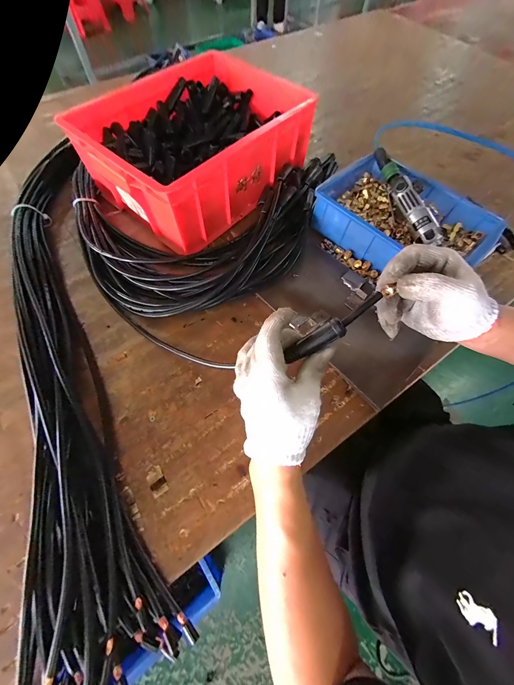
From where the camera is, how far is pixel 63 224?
0.536m

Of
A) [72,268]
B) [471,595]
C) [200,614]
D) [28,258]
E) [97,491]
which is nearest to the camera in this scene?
[471,595]

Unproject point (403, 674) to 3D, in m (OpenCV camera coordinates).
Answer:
(0.148, 0.333, 0.253)

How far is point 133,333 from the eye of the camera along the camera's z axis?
432 mm

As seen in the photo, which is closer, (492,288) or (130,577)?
(130,577)

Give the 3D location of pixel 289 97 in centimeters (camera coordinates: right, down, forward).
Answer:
(7.0, -52.7, 54.2)

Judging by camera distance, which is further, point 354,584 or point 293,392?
point 354,584

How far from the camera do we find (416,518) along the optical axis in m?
0.279

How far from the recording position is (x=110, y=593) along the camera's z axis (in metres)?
0.279

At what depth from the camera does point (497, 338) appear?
0.297 meters

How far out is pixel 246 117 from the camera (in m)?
0.566

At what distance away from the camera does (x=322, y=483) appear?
435 millimetres

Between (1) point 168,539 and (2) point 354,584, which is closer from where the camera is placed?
(1) point 168,539

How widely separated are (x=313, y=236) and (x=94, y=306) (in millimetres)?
439

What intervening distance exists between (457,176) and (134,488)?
0.945 m

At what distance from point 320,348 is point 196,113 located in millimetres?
619

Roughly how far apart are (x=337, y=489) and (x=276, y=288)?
0.366 m

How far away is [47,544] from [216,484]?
188 millimetres

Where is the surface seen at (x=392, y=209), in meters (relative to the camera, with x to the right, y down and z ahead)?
(0.270, -0.264, 0.500)

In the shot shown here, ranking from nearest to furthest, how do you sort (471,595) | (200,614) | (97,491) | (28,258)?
(471,595) < (97,491) < (28,258) < (200,614)

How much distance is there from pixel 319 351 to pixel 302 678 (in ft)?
0.952

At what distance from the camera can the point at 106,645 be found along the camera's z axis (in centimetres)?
25.5

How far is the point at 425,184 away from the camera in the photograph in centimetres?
49.2
